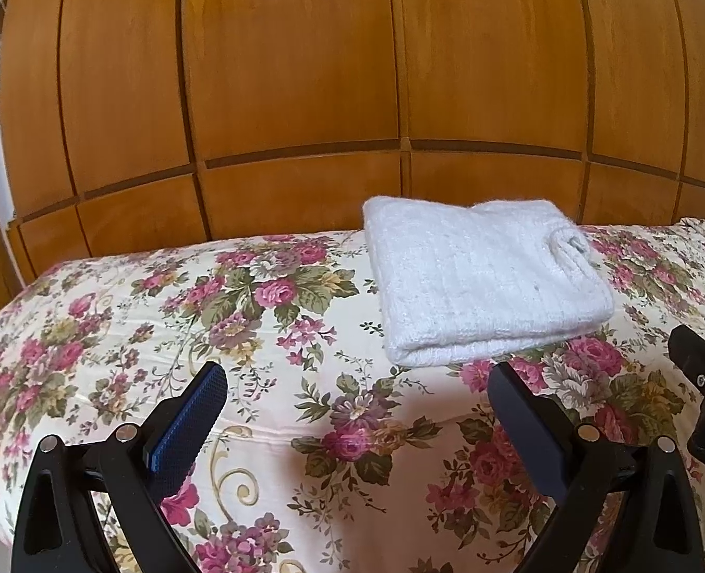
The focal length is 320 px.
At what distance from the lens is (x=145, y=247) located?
0.617 metres

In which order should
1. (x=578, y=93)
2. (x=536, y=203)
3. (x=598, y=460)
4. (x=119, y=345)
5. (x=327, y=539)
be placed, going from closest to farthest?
(x=598, y=460) < (x=327, y=539) < (x=119, y=345) < (x=536, y=203) < (x=578, y=93)

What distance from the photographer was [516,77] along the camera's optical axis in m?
0.425

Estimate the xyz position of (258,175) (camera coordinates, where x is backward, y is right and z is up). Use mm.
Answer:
(-547, -173, 201)

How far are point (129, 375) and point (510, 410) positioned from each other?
33.9 cm

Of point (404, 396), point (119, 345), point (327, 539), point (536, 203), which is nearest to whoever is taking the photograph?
point (327, 539)

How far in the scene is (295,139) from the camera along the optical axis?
0.512 metres

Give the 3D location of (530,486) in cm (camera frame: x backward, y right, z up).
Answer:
(-15.3, 11.3, -13.0)

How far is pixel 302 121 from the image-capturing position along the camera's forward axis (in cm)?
49.4

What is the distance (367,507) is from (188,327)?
27.6 cm

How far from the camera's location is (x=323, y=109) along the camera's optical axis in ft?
1.585

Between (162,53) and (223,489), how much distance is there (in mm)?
674

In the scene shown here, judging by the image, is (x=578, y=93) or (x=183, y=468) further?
(x=578, y=93)

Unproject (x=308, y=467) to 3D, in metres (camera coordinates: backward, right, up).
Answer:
(-0.190, -0.030, -0.121)

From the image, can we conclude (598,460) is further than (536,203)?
No

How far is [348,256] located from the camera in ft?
1.427

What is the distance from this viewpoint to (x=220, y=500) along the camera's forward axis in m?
0.165

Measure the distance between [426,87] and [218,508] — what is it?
599mm

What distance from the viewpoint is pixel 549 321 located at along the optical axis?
23.7cm

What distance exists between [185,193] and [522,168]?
0.653 meters

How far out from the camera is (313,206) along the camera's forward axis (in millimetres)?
575

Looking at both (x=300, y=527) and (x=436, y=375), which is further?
(x=436, y=375)

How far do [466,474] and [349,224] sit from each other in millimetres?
487
